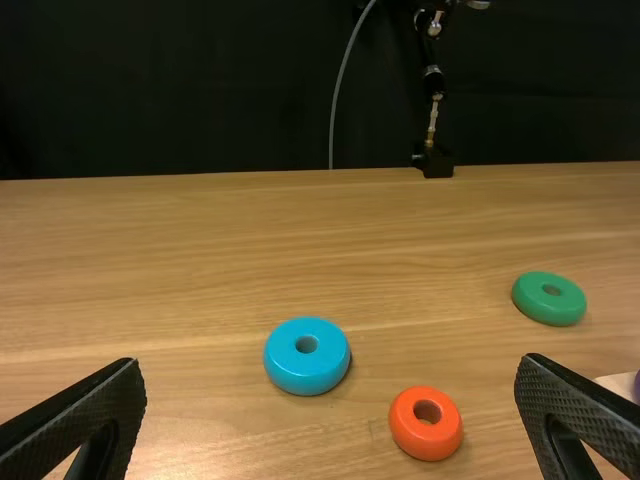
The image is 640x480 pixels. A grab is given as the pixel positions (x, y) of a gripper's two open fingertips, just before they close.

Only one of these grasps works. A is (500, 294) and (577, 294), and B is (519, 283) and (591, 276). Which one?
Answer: A

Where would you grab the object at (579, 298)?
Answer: [[500, 286], [596, 323]]

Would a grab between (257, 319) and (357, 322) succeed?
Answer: No

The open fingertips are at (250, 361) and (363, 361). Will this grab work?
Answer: Yes

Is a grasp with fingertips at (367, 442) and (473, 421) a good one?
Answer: Yes

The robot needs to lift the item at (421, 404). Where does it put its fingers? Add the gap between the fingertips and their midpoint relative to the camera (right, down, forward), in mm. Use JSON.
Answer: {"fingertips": [[372, 410], [478, 453]], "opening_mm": 65, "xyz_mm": [61, 118, 237]}

